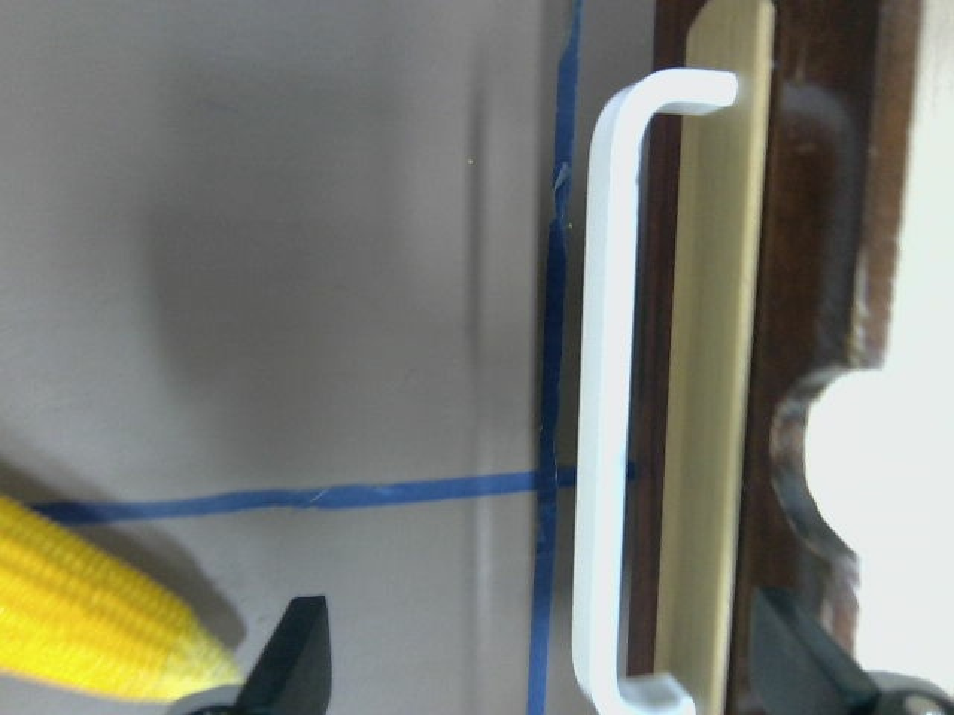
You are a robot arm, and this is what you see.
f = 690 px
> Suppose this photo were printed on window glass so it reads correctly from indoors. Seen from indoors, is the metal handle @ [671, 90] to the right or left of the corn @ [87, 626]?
right
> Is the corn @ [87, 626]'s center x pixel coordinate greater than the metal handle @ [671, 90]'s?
no
